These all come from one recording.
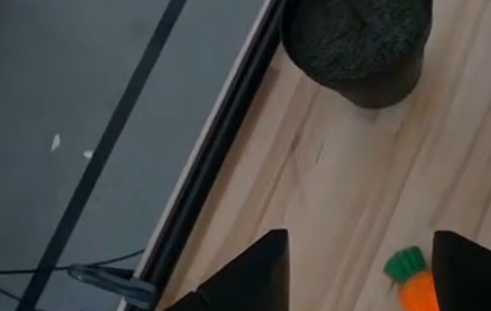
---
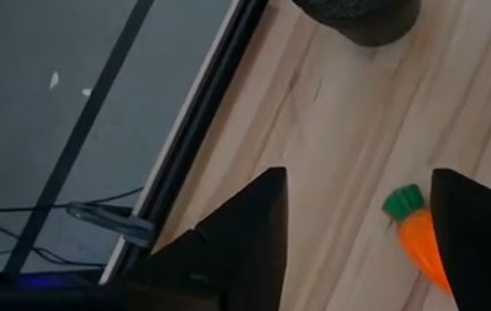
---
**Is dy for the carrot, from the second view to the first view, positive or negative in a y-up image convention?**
negative

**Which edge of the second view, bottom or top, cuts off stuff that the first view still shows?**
top

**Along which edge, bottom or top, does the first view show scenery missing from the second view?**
top

